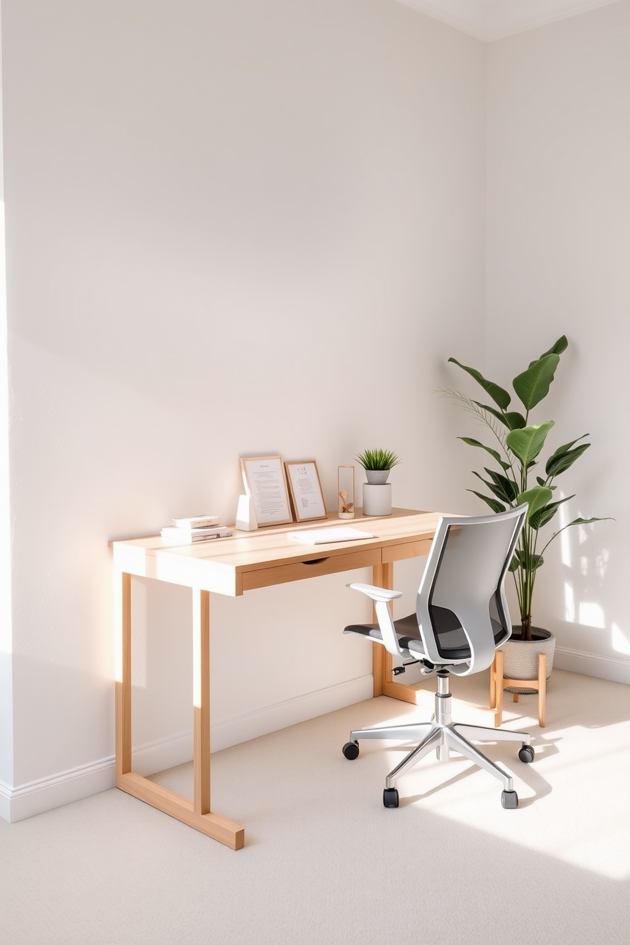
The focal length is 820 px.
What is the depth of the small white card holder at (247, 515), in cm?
309.6
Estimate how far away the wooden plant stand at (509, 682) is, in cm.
338.7
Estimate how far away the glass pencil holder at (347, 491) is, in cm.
350.0
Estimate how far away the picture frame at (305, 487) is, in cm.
340.0
